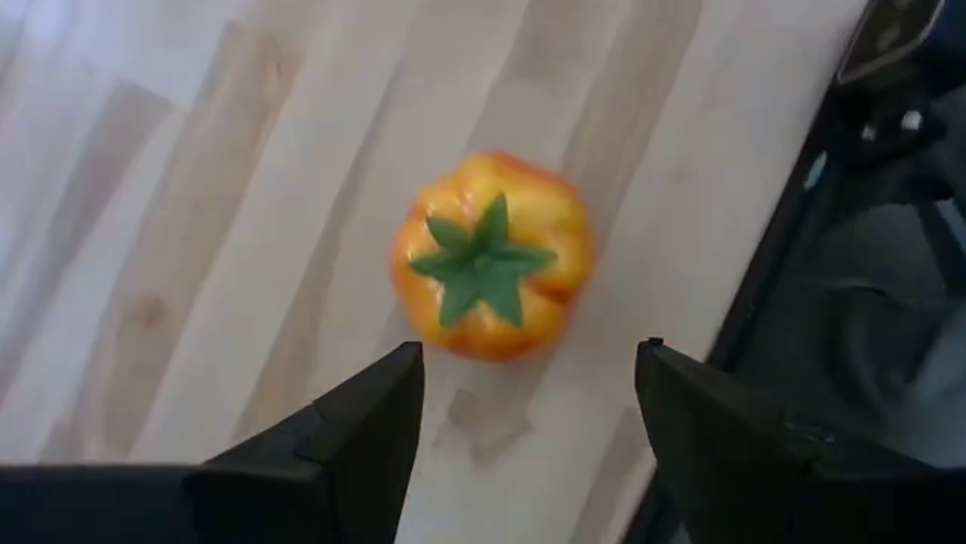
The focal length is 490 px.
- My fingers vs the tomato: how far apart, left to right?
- Left 0.8 centimeters.
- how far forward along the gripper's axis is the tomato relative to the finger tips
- Around 6.4 centimeters.
